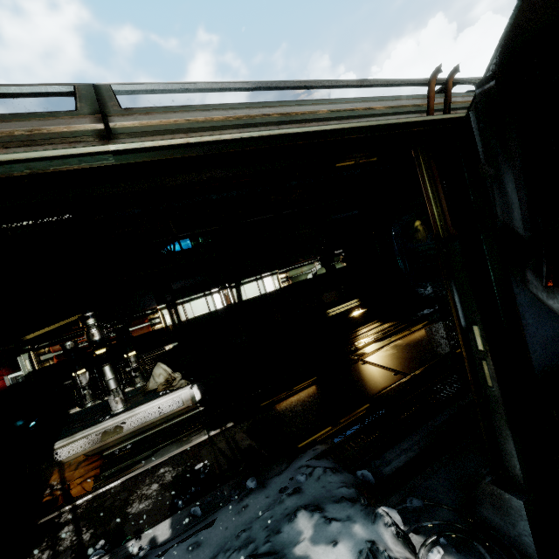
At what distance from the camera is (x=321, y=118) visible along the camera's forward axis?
58.5 inches

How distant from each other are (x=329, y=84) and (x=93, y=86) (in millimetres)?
1773

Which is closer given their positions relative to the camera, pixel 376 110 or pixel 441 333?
pixel 376 110

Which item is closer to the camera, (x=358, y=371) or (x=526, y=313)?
(x=526, y=313)

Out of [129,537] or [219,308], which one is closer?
[129,537]

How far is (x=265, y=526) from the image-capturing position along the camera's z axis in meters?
2.74

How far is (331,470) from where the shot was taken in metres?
3.27

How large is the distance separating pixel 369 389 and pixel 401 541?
10.7 ft

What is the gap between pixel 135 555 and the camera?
10.2 ft

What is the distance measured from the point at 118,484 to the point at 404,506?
14.8ft

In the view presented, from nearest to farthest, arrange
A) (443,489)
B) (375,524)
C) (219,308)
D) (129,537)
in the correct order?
(375,524), (443,489), (129,537), (219,308)

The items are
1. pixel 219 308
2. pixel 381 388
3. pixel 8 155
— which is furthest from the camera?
pixel 219 308

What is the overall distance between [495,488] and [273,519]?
2.02 meters

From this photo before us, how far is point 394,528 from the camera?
200cm

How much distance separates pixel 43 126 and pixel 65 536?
5.18 metres

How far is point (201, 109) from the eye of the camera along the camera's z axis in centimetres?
145

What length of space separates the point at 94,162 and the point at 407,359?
6.25 metres

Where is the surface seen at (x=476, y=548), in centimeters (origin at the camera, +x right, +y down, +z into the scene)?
(133, 181, 188)

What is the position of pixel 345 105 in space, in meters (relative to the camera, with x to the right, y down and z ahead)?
(0.41, -1.09, 1.75)

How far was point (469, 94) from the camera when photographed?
233cm

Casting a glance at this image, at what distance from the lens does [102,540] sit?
3.44m

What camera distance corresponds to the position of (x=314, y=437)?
417 cm

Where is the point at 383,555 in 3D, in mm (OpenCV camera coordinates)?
(693, 1836, 1856)
